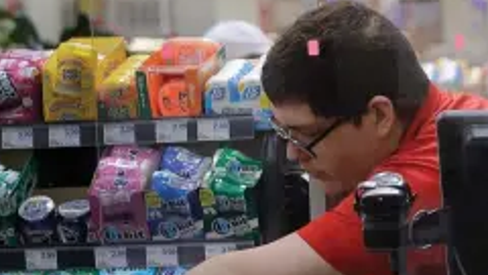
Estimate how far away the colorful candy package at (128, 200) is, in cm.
367.8
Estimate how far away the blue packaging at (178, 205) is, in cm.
366.6
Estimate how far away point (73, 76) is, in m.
3.773
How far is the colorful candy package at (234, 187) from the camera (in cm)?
363.3
